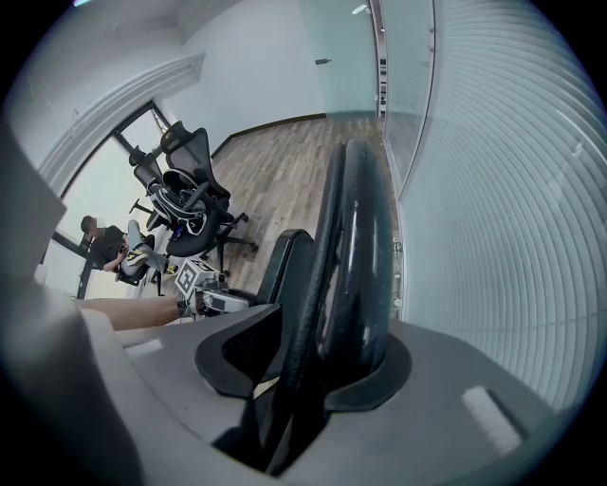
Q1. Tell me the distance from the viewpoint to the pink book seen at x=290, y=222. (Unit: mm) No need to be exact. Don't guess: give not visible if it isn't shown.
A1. not visible

